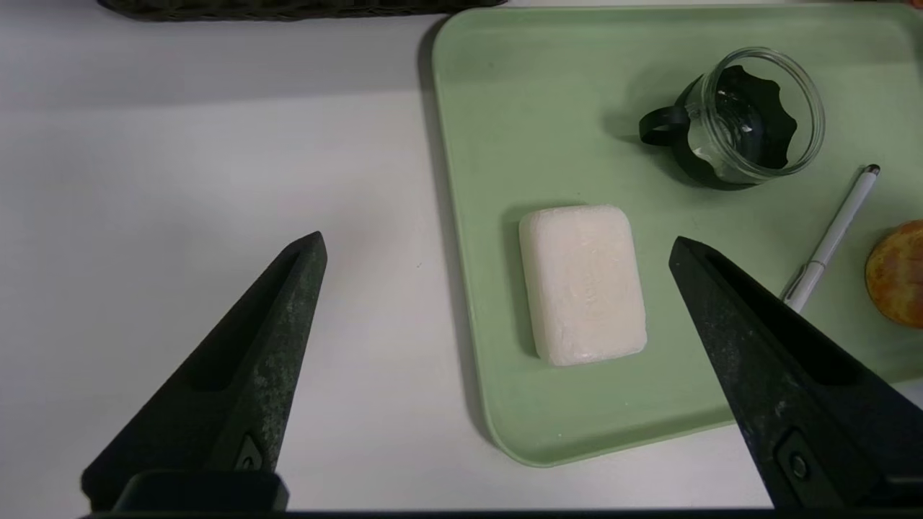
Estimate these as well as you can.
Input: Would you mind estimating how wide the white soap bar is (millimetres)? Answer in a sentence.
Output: It measures about 63 mm.
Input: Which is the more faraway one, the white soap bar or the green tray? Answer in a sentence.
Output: The green tray is further away.
